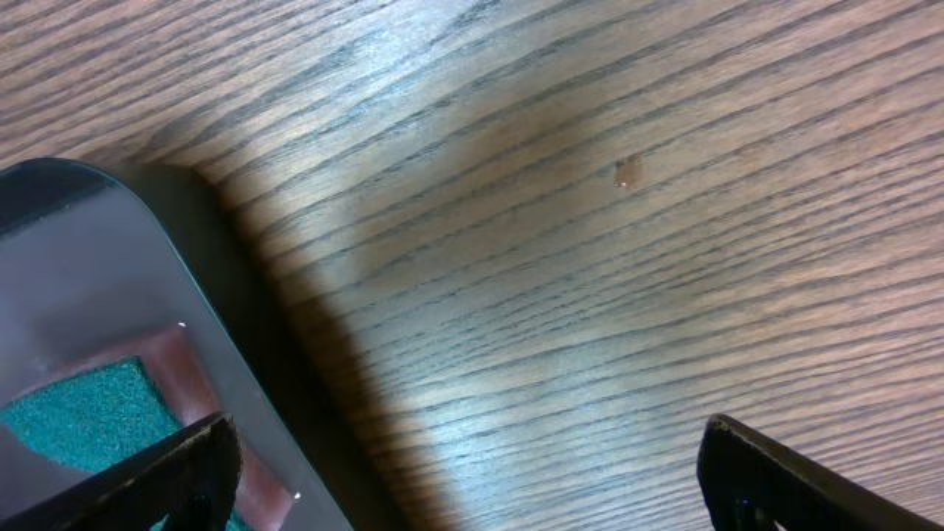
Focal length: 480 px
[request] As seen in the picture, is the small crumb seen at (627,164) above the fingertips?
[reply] Yes.
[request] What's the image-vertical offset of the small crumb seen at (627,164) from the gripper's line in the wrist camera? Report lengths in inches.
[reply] Up: 1.4 inches.
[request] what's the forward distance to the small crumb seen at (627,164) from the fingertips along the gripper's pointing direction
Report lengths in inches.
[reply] 3.3 inches.
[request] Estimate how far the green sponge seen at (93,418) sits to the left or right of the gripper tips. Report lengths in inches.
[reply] Left: 4.8 inches.
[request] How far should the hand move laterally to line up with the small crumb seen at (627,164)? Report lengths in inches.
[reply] Right: 2.0 inches.
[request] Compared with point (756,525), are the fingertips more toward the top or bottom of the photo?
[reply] Top.
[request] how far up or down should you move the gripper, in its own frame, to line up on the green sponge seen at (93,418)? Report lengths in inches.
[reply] Down: 1.6 inches.
